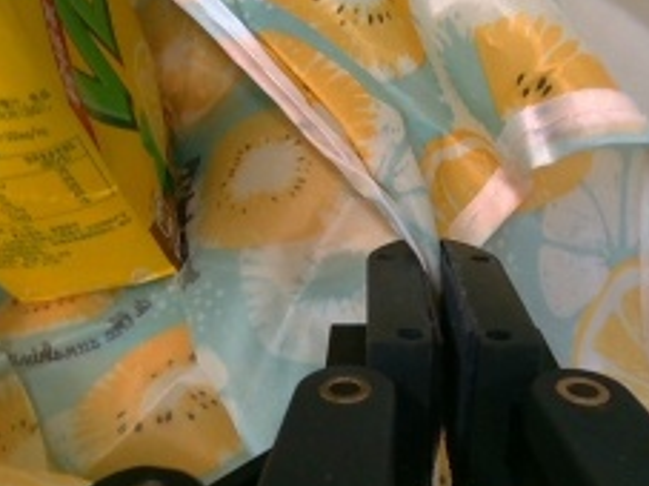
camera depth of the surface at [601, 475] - 2.1 in
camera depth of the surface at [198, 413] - 5.1 in
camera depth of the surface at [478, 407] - 3.0 in
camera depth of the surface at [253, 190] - 6.0 in
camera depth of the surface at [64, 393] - 5.6 in
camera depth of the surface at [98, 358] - 5.8 in
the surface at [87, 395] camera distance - 5.6 in
